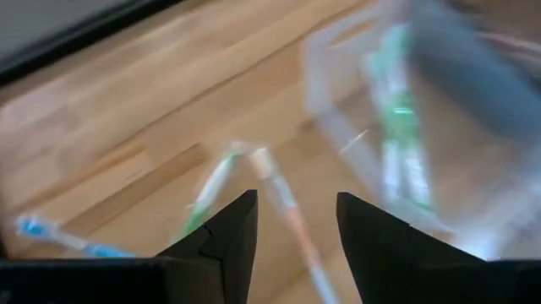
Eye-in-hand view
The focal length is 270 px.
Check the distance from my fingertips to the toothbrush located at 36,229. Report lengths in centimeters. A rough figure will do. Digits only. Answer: 28
